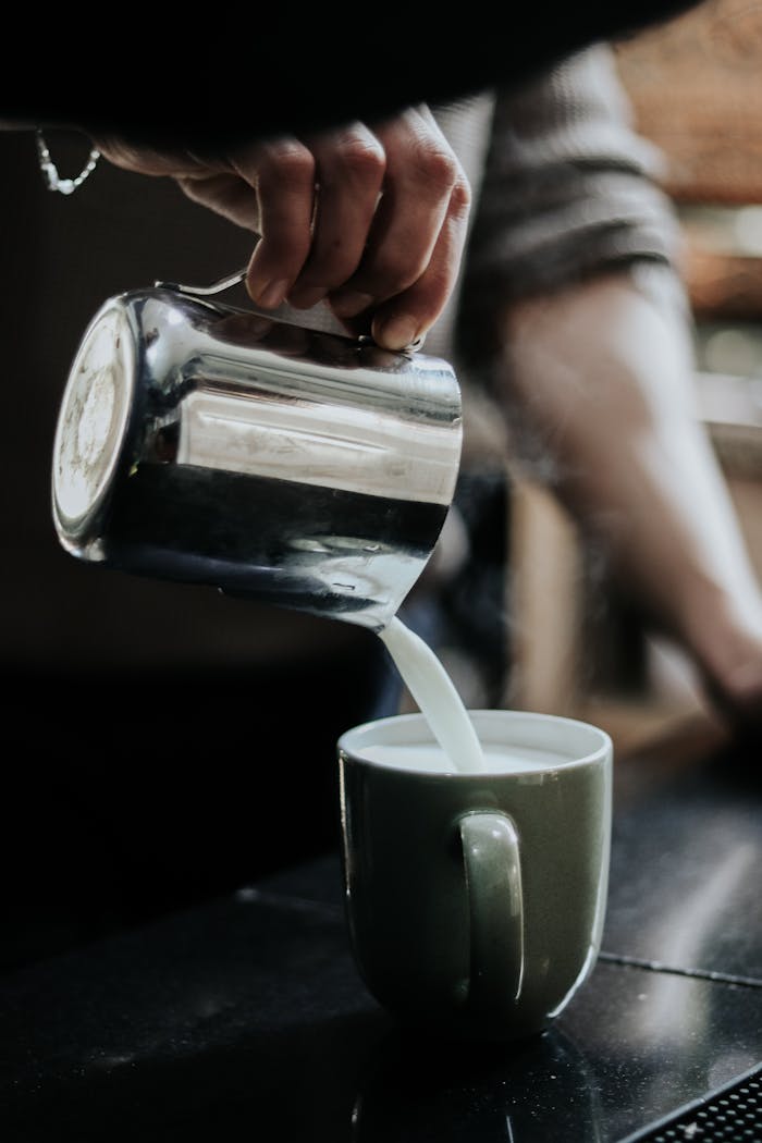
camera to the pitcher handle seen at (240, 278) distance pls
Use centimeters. 69.9 cm
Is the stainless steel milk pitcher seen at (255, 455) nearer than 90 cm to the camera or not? Yes
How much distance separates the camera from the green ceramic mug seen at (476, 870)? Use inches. 23.7 in
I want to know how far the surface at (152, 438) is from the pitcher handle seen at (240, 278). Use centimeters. 14.3 cm
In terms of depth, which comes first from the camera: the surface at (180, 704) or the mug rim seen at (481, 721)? The mug rim seen at (481, 721)
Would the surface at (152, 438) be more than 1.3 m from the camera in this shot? No
